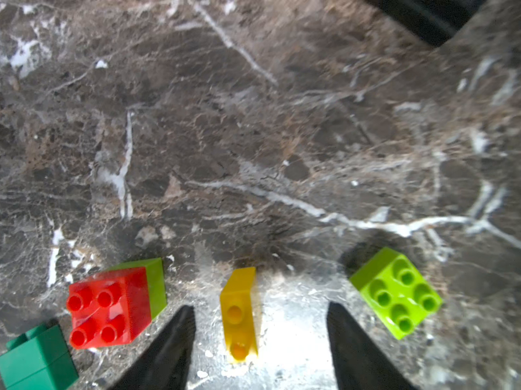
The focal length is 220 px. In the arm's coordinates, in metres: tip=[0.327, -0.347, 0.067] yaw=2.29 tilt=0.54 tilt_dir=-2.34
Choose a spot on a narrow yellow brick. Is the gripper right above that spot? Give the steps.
Narrow yellow brick: pixel (239, 317)
Where the gripper would land: (260, 282)
Offset right in the image: about -0.009 m
Offset up in the image: about -0.007 m
Image right, in the arm's axes = (cos(yaw), sin(yaw)) = (cos(2.29), sin(2.29)) = (-0.659, 0.752)
Image up, in the arm's axes = (-sin(yaw), cos(yaw)) = (-0.752, -0.659)
Move = offset right * image right + offset up * image up = -0.009 * (-0.659, 0.752) + (-0.007) * (-0.752, -0.659) = (0.011, -0.002) m
Target = tip + move = (0.327, -0.347) + (0.011, -0.002) = (0.338, -0.349) m
Distance to move = sqrt(0.011^2 + (-0.002)^2) = 0.011 m
Lined up (within 0.02 m)? 0.011 < 0.02, so yes
